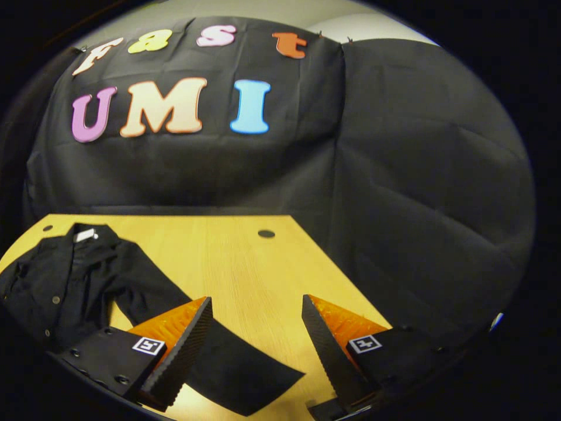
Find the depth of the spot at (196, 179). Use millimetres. Roughly 762 mm.
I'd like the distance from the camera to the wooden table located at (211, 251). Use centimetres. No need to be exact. Around 43 cm.
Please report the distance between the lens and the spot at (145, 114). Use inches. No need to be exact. Approximately 23 in.
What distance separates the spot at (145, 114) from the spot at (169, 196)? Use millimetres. The distance is about 445 mm.
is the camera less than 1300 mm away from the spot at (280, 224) Yes.
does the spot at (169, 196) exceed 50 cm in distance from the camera Yes.
